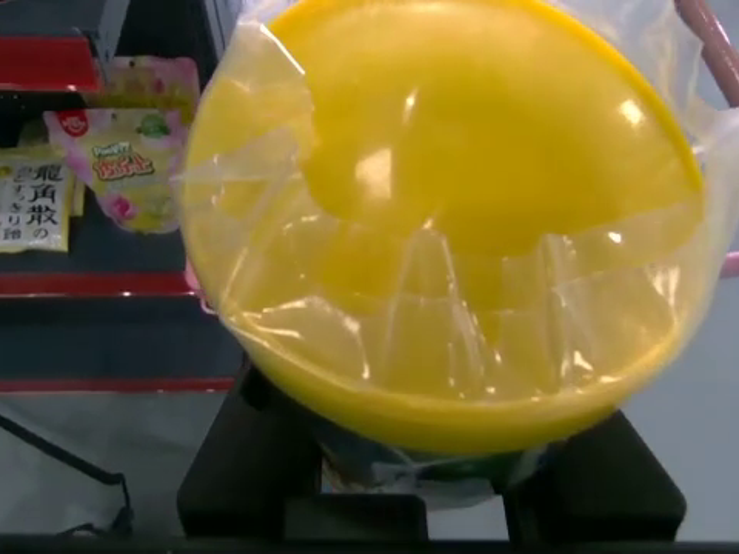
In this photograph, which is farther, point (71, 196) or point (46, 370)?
point (46, 370)

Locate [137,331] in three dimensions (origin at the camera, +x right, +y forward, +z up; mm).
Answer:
(-515, 1115, -123)

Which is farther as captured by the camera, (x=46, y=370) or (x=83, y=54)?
(x=46, y=370)

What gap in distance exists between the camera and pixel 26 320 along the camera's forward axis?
1.105m

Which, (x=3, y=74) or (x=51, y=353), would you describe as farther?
(x=51, y=353)

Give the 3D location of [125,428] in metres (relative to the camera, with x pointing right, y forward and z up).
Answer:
(-0.554, 1.137, -0.345)

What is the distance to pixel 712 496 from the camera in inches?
43.87

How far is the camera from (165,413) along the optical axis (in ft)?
3.796

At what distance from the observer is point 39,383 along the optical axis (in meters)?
1.067

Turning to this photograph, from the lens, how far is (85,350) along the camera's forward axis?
109.0 centimetres

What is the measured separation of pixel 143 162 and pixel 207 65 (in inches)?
6.41

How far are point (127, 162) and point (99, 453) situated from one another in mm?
749

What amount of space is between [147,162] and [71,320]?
61.9 centimetres

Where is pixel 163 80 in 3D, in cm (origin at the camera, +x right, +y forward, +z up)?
(-29.1, 71.1, 27.8)

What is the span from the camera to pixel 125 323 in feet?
3.672

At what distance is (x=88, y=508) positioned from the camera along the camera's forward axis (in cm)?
105.1

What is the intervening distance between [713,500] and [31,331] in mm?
1533

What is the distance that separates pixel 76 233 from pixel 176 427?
555 millimetres

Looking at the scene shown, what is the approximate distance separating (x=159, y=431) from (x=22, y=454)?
28.5cm

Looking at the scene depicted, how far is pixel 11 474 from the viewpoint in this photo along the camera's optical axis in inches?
41.91

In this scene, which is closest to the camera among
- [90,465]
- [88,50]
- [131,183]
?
[88,50]

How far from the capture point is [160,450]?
112.5 centimetres

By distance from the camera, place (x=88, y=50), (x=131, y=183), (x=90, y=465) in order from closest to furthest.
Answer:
1. (x=88, y=50)
2. (x=131, y=183)
3. (x=90, y=465)
